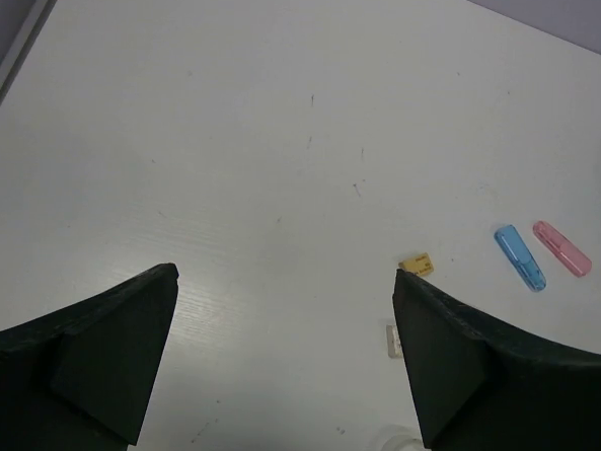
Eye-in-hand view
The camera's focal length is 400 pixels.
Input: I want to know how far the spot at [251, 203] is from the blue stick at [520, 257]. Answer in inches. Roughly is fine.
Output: Roughly 13 in in a straight line.
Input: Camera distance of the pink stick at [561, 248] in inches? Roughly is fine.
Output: Maybe 19 in.
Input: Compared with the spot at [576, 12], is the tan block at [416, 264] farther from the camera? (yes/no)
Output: No.
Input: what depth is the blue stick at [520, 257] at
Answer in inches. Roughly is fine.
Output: Around 18 in.
